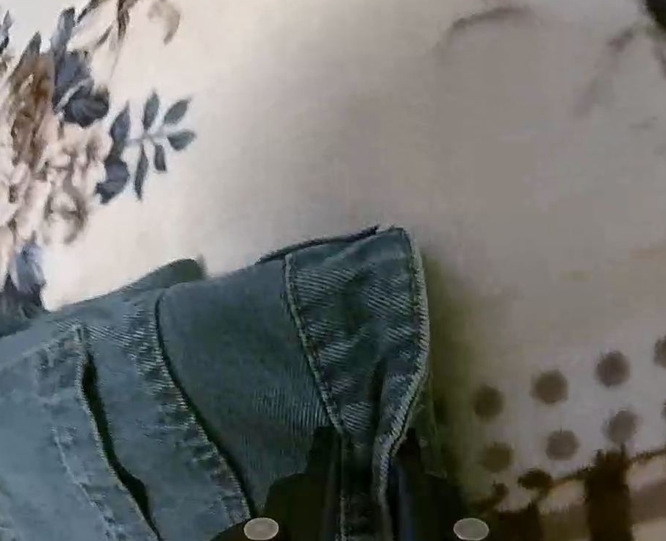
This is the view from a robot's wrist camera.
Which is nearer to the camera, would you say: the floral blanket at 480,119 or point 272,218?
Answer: The floral blanket at 480,119
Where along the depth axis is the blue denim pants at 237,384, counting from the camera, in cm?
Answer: Around 14.3 cm
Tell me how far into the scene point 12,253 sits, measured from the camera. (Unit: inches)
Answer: Around 11.2 in
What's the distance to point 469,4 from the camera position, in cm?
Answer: Around 16.1 cm
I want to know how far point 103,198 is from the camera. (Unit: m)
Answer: Around 0.237 m
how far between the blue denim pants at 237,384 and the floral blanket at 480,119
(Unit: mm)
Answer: Around 126 mm
